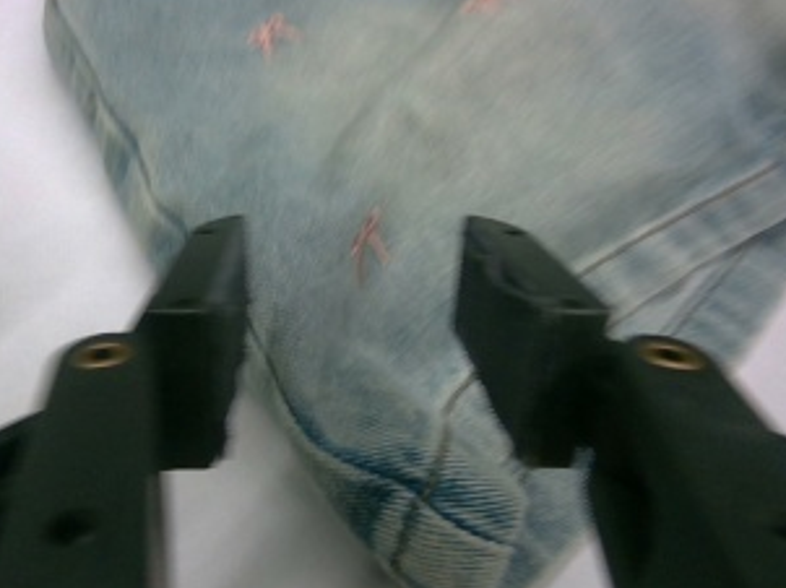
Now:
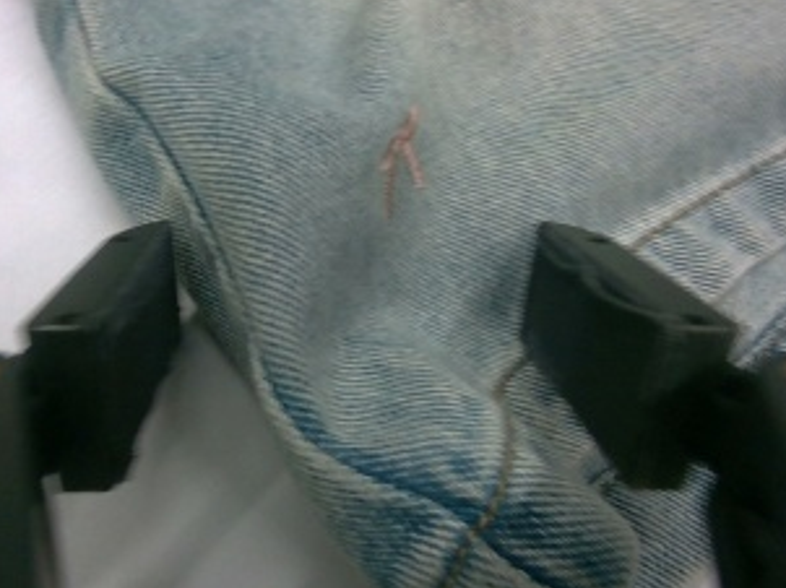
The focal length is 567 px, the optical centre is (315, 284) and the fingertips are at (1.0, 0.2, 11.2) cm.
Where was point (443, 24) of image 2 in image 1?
[402, 149]
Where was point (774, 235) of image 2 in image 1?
[635, 296]
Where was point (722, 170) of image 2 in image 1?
[600, 248]
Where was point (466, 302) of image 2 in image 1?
[426, 342]
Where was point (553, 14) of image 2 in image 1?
[479, 142]
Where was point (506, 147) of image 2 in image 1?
[450, 233]
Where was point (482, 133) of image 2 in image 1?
[433, 225]
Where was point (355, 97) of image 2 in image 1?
[334, 203]
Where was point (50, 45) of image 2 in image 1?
[115, 176]
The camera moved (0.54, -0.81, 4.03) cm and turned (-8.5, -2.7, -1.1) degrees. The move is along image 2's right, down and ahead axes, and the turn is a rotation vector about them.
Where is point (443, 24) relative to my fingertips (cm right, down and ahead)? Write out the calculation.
Same point in image 1: (402, 149)
Lens distortion: small
Corrected for the turn = (402, 149) rotated by (8.5, 2.7, 1.1) degrees = (438, 57)
Disparity in y = 57 - 24 = 33 px
Pixels from centre = 57 - 284 = -227 px
Depth = (focal length * move down - pixels from centre * move ahead) / disparity = (567 * (-0.81) - (-227) * 4.03) / 33 = (-459.27 - (-914.81)) / 33 = 455.54 / 33 = 13.8 cm
Right of the camera = (x - centre x) * depth / focal length = (443 - 315) * 13.8 / 567 = 3.1 cm
Down from the camera = (y - centre y) * depth / focal length = (24 - 284) * 13.8 / 567 = -6.3 cm
Offset = (right, down, depth) - fingertips = (3.1, -6.3, 13.8) - (1.0, 0.2, 11.2) = (2.1, -6.5, 2.6) cm
Would the fingertips close on that exact spot? no
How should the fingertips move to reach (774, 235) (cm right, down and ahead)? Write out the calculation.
Same point in image 1: (635, 296)
Lens distortion: small
Corrected for the turn = (635, 296) rotated by (8.5, 2.7, 1.1) degrees = (674, 217)
Disparity in x = 674 - 774 = -100 px
Pixels from centre = 674 - 315 = 359 px
Depth = (focal length * move right - pixels from centre * move ahead) / disparity = (567 * 0.54 - 359 * 4.03) / (-100) = (306.18 - 1446.77) / (-100) = -1140.59 / (-100) = 11.4 cm
Right of the camera = (x - centre x) * depth / focal length = (774 - 315) * 11.4 / 567 = 9.2 cm
Down from the camera = (y - centre y) * depth / focal length = (235 - 284) * 11.4 / 567 = -1.0 cm
Offset = (right, down, depth) - fingertips = (9.2, -1.0, 11.4) - (1.0, 0.2, 11.2) = (8.2, -1.2, 0.2) cm
Would the fingertips close on that exact spot? no
